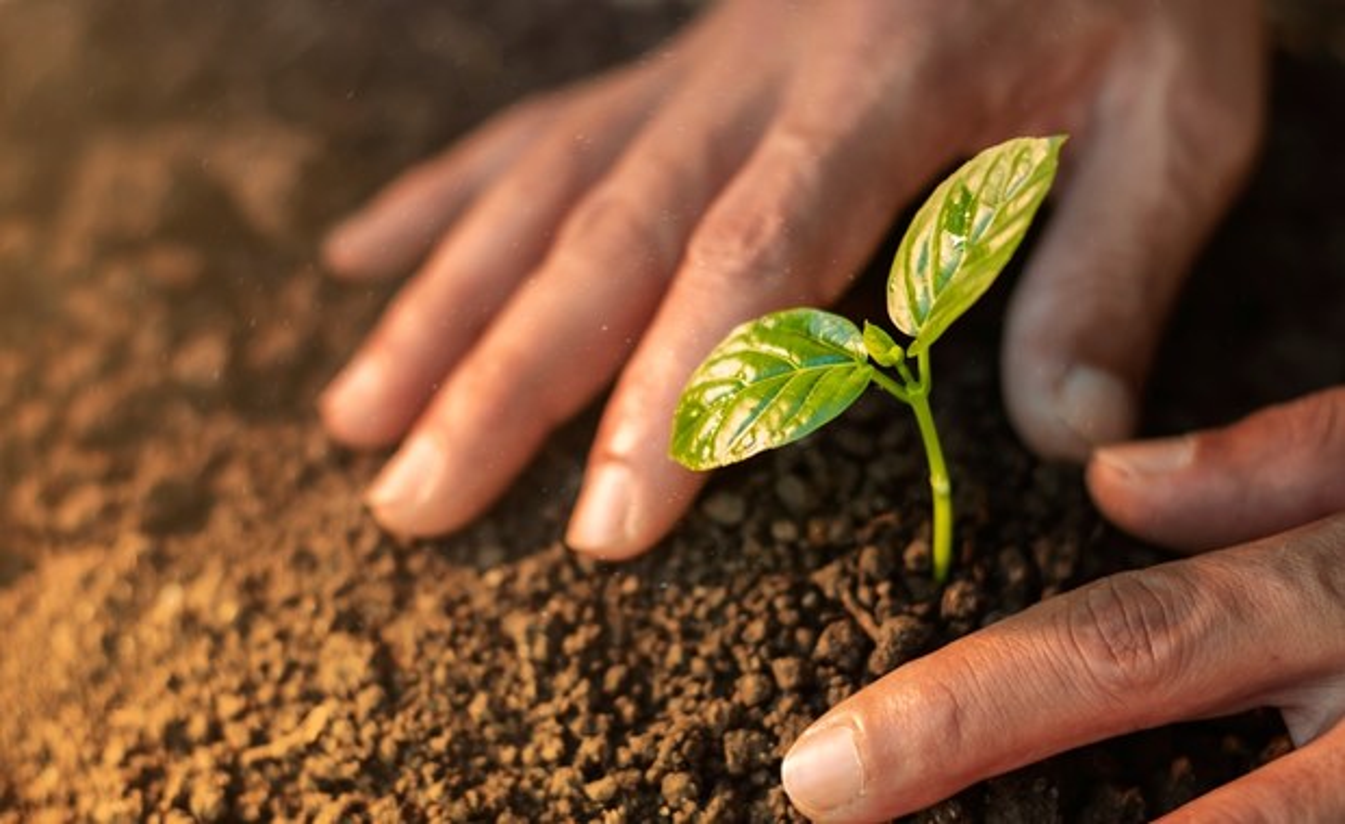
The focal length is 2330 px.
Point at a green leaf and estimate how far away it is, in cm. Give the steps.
Position in the image: (968, 235)
Edges: (899, 328), (1040, 137)
Apparent size = sqrt((1040 - 899)**2 + (328 - 137)**2) = 237 px
Physical size ~ 3.6 cm
Distance = focal length * physical size / apparent size = 2330 * 3.6 / 237 = 35.4 cm
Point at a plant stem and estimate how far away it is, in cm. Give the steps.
Position in the image: (931, 456)
Edges: (903, 365), (946, 577)
Apparent size = sqrt((946 - 903)**2 + (577 - 365)**2) = 216 px
Physical size ~ 3.6 cm
Distance = focal length * physical size / apparent size = 2330 * 3.6 / 216 = 38.8 cm
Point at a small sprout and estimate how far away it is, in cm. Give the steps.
Position in the image: (847, 358)
Edges: (690, 467), (1064, 142)
Apparent size = sqrt((1064 - 690)**2 + (467 - 142)**2) = 495 px
Physical size ~ 7.6 cm
Distance = focal length * physical size / apparent size = 2330 * 7.6 / 495 = 35.8 cm
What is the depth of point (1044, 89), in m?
0.441
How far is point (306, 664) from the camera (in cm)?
41.3
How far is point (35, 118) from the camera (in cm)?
55.1
